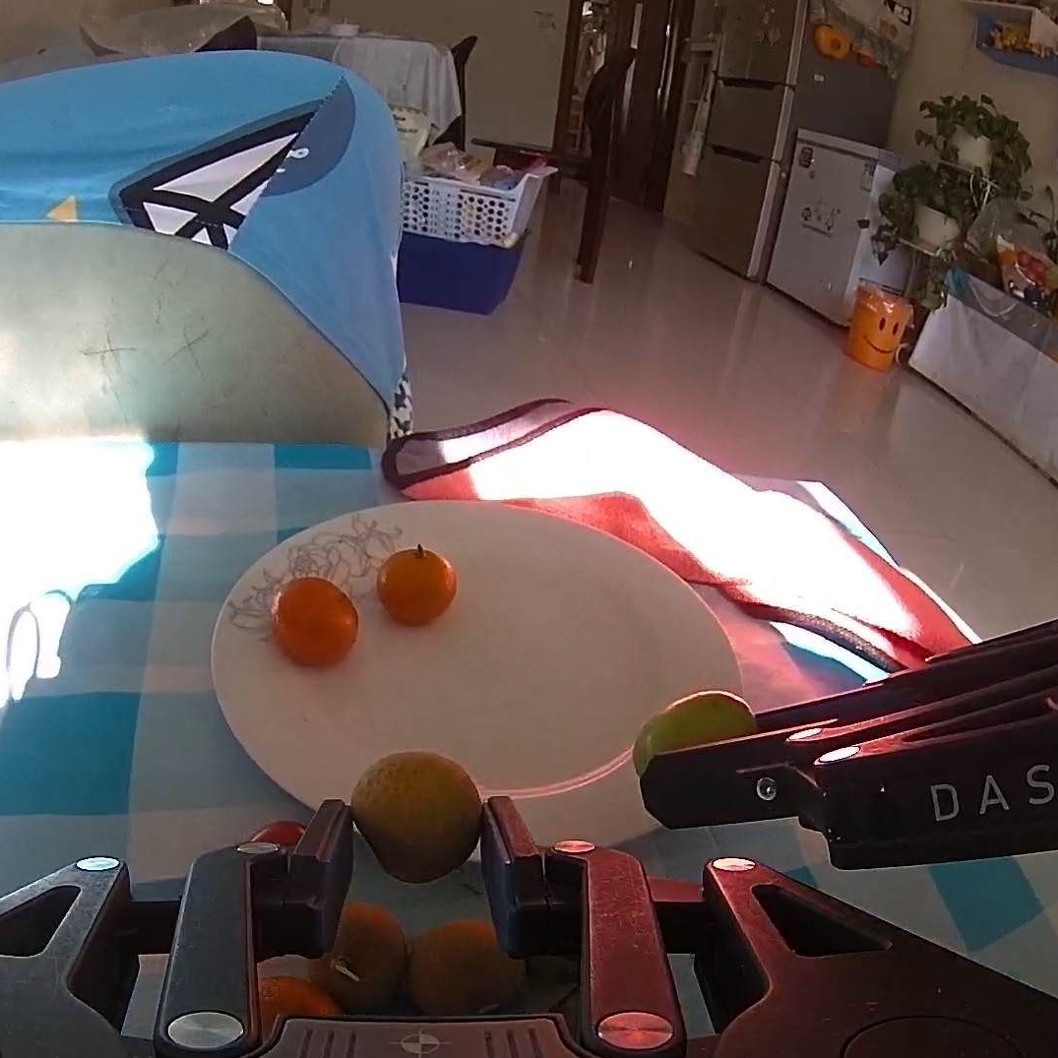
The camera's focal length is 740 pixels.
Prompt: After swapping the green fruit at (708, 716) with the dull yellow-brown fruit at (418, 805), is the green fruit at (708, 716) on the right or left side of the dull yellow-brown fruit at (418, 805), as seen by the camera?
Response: left

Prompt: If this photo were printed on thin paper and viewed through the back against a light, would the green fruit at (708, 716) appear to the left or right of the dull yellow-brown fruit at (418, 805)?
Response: left

